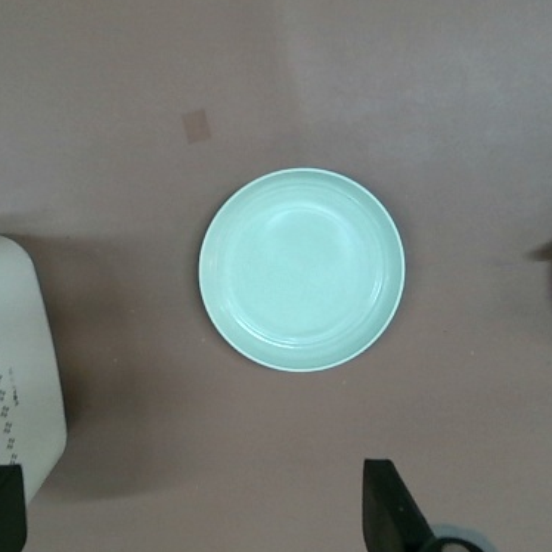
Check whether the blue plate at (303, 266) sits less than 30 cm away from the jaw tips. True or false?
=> False.
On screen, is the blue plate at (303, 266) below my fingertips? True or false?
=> False.
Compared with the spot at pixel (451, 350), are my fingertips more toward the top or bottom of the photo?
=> Bottom.
